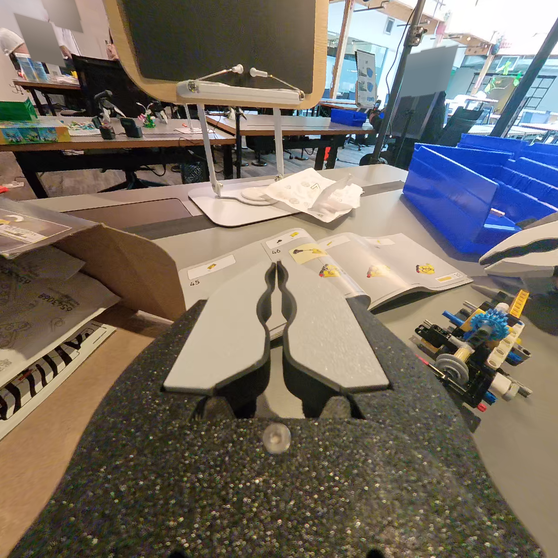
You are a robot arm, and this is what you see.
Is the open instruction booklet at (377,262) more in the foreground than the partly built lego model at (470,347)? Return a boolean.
False
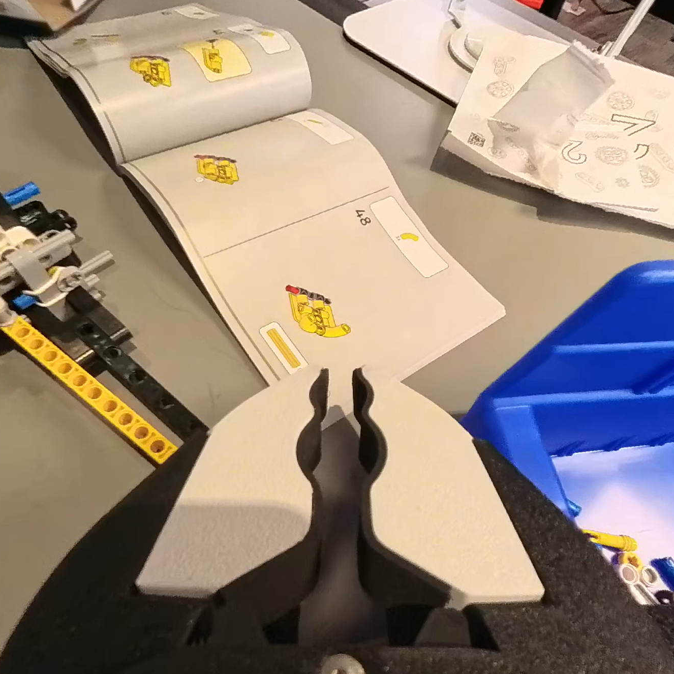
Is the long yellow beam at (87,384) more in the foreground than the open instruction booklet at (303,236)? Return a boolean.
True
